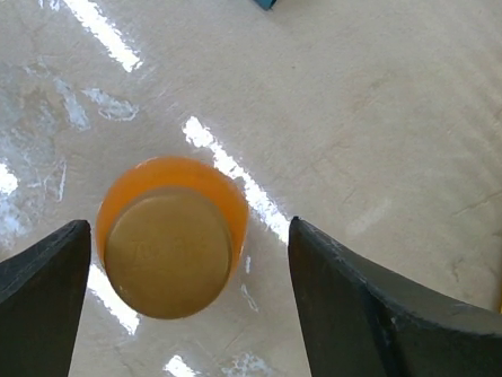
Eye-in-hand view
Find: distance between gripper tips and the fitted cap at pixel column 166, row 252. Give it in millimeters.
21 millimeters.
